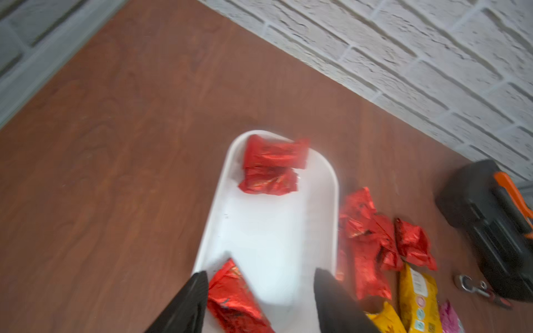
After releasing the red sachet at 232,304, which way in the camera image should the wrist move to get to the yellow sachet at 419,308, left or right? Right.
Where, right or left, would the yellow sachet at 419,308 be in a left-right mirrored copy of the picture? Left.
